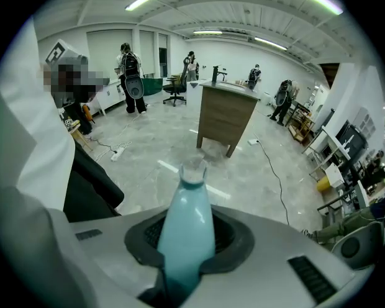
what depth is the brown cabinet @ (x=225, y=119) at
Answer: 0.810 m
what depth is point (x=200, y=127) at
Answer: 0.971 m
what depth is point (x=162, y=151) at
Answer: 1.138 m
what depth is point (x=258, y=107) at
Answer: 2.730 m
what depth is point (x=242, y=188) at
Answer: 0.864 m
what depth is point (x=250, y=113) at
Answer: 0.685 m
